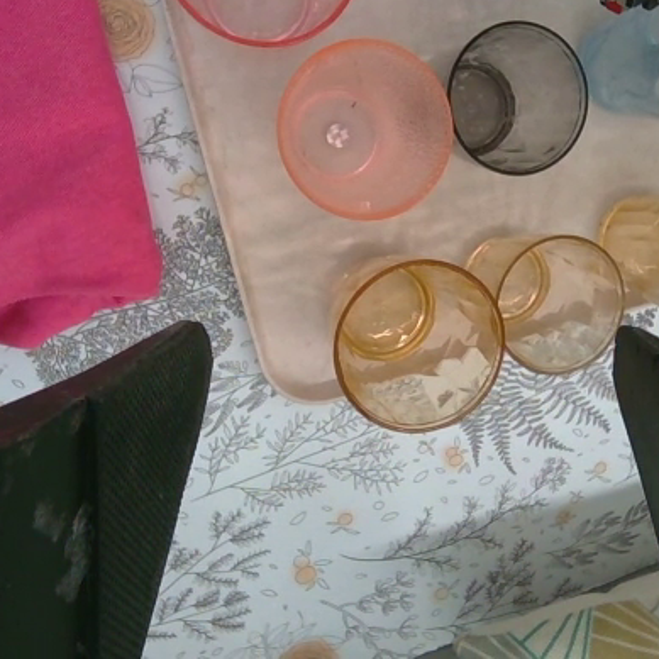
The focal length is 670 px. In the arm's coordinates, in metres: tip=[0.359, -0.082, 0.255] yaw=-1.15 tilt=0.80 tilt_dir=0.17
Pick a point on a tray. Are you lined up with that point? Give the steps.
Tray: pixel (292, 248)
Spot straight below the gripper: (310, 246)
Error right in the image ≈ -0.010 m
Error up in the image ≈ -0.001 m
Image right, in the arm's axes = (cos(yaw), sin(yaw)) = (cos(-1.15), sin(-1.15)) = (0.408, -0.913)
Image up, in the arm's axes = (-sin(yaw), cos(yaw)) = (0.913, 0.408)
Move = error right · image right + error up · image up = -0.010 · (0.408, -0.913) + (-0.001) · (0.913, 0.408) = (-0.005, 0.009) m
Goal = tip + move = (0.359, -0.082) + (-0.005, 0.009) = (0.354, -0.073) m
Distance to move = √((-0.005)² + 0.009²) = 0.010 m
Lined up (within 0.02 m)? 0.010 < 0.02, so yes
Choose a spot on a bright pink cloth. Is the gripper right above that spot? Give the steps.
Bright pink cloth: pixel (9, 217)
Spot straight below the gripper: (310, 246)
Error right in the image ≈ -0.142 m
Error up in the image ≈ 0.020 m
Image right, in the arm's axes = (cos(yaw), sin(yaw)) = (cos(-1.15), sin(-1.15)) = (0.408, -0.913)
Image up, in the arm's axes = (-sin(yaw), cos(yaw)) = (0.913, 0.408)
Move = error right · image right + error up · image up = -0.142 · (0.408, -0.913) + 0.020 · (0.913, 0.408) = (-0.040, 0.138) m
Goal = tip + move = (0.359, -0.082) + (-0.040, 0.138) = (0.319, 0.056) m
Distance to move = √((-0.040)² + 0.138²) = 0.144 m
Lined up (within 0.02 m)? 0.144 ≥ 0.02, so no
